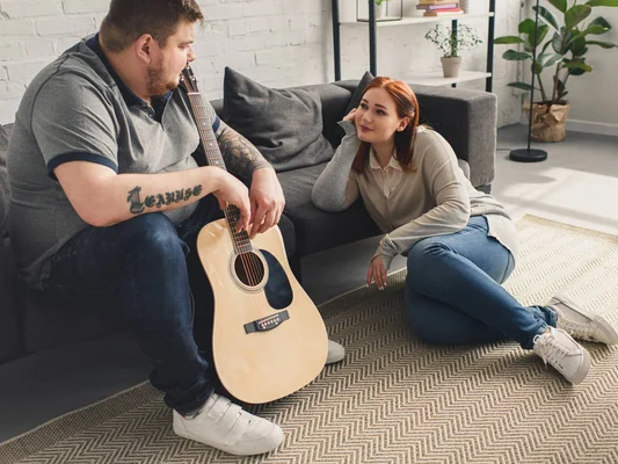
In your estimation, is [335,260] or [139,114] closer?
[139,114]

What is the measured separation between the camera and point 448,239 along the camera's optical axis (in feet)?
6.22

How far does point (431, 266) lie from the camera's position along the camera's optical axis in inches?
72.8

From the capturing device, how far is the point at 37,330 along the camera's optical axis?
1644 mm

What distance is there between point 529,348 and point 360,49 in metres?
2.28

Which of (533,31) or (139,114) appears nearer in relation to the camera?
(139,114)

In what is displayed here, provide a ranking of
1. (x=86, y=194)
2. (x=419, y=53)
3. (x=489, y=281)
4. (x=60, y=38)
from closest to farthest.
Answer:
1. (x=86, y=194)
2. (x=489, y=281)
3. (x=60, y=38)
4. (x=419, y=53)

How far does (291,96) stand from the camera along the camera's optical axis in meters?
2.66

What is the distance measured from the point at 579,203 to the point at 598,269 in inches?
31.2

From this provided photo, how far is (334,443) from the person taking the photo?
1549mm

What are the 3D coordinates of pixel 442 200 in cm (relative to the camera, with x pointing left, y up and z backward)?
(-39, 9, -197)

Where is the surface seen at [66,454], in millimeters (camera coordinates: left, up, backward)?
(559, -512, -1566)

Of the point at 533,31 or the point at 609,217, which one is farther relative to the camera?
the point at 533,31

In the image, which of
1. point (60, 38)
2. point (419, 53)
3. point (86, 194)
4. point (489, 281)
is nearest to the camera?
point (86, 194)

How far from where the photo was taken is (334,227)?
215 cm

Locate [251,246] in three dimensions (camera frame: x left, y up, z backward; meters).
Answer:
(0.15, -0.04, -1.70)

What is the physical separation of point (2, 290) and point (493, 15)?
3.20m

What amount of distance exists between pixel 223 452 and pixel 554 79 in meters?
3.44

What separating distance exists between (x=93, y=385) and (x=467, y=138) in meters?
1.57

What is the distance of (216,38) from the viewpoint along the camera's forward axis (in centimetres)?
299

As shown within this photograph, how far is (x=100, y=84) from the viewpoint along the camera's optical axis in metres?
1.47

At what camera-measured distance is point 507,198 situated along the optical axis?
3.20m

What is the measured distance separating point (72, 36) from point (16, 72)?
0.86ft
